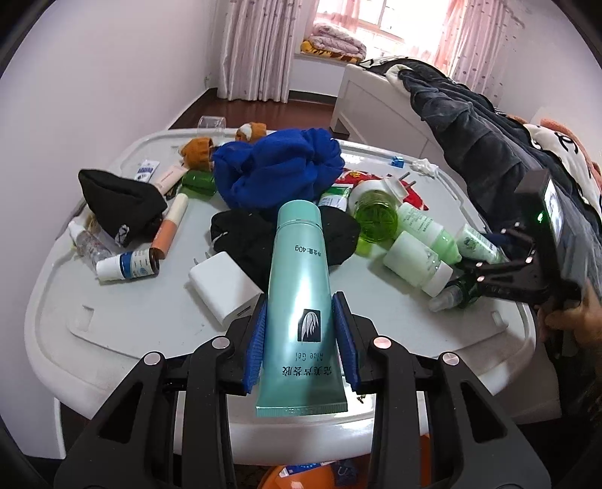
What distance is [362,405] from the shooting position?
14.0cm

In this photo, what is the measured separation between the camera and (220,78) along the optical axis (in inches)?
53.98

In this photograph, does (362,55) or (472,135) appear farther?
(362,55)

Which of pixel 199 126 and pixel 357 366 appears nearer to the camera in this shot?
pixel 357 366

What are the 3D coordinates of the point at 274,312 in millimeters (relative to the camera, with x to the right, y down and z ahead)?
(-13, 32, 108)

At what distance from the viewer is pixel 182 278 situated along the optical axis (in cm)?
18.4

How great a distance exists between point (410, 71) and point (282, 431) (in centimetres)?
102.4

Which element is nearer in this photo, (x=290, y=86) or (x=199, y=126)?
(x=199, y=126)

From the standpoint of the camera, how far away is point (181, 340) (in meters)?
0.15

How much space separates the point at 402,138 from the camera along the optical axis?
0.68 m

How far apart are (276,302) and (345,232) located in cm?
11.8

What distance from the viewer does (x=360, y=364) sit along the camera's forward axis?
70 mm

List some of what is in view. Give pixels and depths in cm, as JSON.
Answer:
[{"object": "tube", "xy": [299, 301], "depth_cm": 11.0}]

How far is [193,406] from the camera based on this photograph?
0.05 meters

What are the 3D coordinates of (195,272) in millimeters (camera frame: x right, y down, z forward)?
(-84, 22, 166)

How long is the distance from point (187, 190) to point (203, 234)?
0.08m

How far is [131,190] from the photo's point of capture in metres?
0.19

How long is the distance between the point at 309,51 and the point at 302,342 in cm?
204.6
